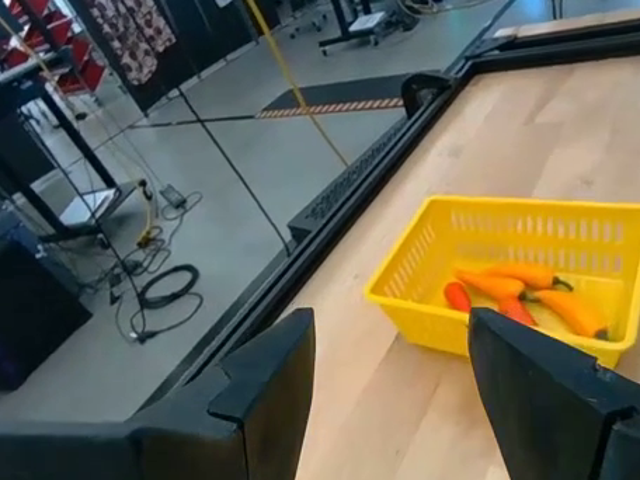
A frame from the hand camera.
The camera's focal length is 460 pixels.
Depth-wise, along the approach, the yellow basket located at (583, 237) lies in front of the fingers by 18.9 centimetres.
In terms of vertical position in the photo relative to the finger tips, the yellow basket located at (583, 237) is further up.
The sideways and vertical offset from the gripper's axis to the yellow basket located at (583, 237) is 14.2 centimetres right and 3.5 centimetres down.
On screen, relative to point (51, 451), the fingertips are higher.
